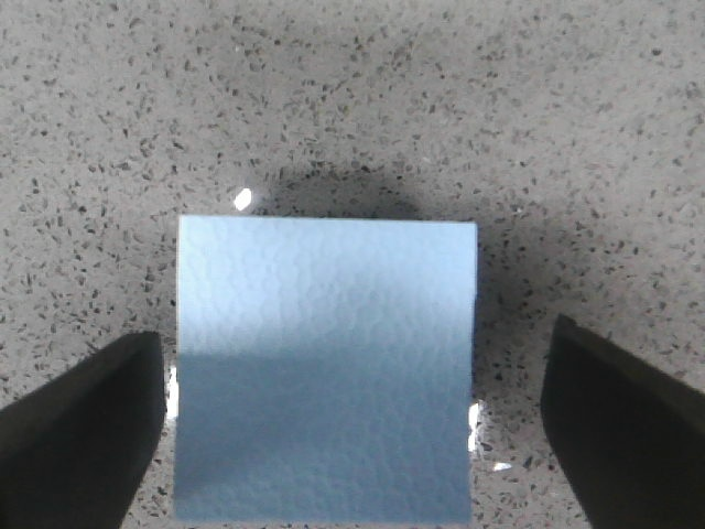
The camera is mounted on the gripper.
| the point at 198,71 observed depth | 0.171 metres |
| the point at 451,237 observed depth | 0.109 metres |
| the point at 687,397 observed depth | 0.072 metres |
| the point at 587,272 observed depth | 0.172 metres |
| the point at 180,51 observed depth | 0.171 metres |
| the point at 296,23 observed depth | 0.173 metres |
